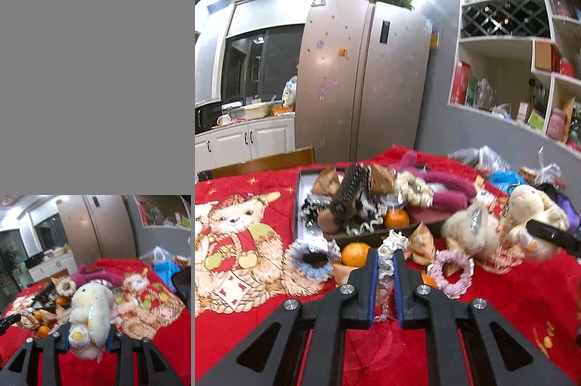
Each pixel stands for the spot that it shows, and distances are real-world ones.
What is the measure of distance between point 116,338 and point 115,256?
1.26m

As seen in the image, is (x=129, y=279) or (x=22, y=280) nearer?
(x=129, y=279)

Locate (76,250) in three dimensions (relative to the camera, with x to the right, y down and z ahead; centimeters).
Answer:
(-26.6, -56.8, 116.7)

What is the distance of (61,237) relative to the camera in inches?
70.22

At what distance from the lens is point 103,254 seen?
3.903 feet

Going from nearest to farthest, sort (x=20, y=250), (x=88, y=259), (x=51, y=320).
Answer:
1. (x=51, y=320)
2. (x=88, y=259)
3. (x=20, y=250)

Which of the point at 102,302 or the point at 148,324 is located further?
the point at 148,324

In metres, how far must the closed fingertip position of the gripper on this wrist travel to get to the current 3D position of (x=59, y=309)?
0.15

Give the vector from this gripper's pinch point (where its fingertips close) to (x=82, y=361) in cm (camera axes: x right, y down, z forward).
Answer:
(-1.4, 10.5, 1.2)

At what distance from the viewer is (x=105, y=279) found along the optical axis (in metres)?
0.30

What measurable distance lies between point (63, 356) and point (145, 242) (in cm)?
120.1

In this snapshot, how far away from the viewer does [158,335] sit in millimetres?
142

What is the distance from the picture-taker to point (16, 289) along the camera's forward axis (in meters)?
1.46

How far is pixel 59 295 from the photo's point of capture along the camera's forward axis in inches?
11.68

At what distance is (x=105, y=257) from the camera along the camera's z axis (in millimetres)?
1209

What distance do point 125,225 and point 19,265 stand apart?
2.38m

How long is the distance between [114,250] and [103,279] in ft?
3.30

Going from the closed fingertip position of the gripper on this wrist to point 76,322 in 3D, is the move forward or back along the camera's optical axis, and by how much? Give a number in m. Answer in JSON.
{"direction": "back", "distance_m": 0.040}

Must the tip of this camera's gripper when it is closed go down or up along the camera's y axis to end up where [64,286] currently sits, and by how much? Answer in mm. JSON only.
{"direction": "up", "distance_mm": 52}

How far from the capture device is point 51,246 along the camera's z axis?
190.6cm

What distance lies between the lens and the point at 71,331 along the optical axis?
79 millimetres

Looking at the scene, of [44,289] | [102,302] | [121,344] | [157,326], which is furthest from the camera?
[44,289]

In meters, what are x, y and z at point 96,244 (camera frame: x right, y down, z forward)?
(0.017, -0.628, 1.111)

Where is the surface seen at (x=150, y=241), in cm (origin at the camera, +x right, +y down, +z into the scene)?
(60.6, -53.1, 74.8)

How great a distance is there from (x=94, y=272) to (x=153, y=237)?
79.1 centimetres

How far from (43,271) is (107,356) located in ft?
6.87
